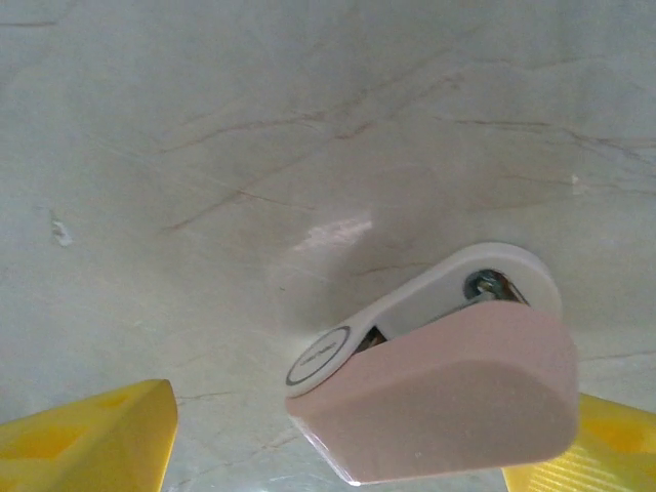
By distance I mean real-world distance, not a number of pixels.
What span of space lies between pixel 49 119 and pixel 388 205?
8.2cm

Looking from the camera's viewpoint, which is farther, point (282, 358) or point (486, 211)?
point (282, 358)

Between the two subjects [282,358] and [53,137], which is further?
[282,358]

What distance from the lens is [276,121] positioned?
8.5 centimetres

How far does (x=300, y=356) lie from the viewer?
0.115 meters

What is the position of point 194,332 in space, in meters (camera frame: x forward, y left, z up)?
(0.124, 0.040, -0.026)

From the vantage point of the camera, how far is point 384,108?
8.0 centimetres

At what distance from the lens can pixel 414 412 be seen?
0.246 feet

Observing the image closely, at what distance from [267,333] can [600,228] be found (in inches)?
3.46

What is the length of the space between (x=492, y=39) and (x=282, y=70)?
39mm

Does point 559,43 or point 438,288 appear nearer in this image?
point 559,43

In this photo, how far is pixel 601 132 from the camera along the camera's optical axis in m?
0.076

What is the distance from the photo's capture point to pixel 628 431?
6.8 cm

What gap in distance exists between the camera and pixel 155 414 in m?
0.083

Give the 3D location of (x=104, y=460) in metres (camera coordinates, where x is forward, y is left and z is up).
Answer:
(0.066, 0.036, -0.035)

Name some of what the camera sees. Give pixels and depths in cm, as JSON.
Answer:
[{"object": "small pink oblong plastic stapler", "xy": [451, 395], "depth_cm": 6.9}]

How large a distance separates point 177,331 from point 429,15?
10.8 centimetres

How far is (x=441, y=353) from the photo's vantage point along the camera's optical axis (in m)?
0.070
